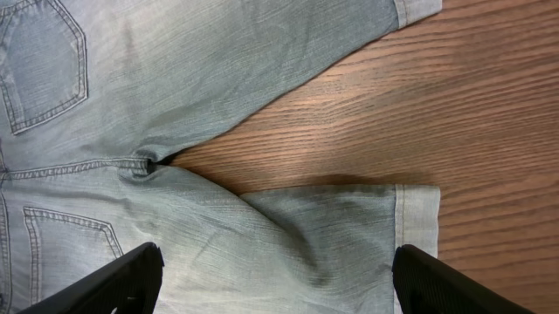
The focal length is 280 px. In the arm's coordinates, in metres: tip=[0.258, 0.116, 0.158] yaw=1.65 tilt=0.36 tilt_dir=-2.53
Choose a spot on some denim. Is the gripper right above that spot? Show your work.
Denim: pixel (134, 75)
Going straight down, the gripper lands at: (312, 172)
Error right in the image ≈ -0.182 m
Error up in the image ≈ 0.093 m
Image right, in the arm's axes = (cos(yaw), sin(yaw)) = (cos(1.65), sin(1.65)) = (-0.079, 0.997)
Image up, in the arm's axes = (-sin(yaw), cos(yaw)) = (-0.997, -0.079)
Move = error right × image right + error up × image up = -0.182 × (-0.079, 0.997) + 0.093 × (-0.997, -0.079) = (-0.078, -0.189) m
Goal = tip + move = (0.258, 0.116) + (-0.078, -0.189) = (0.180, -0.073) m
Length of the move = √((-0.078)² + (-0.189)²) = 0.204 m
Lined up (within 0.02 m)? 0.204 ≥ 0.02, so no
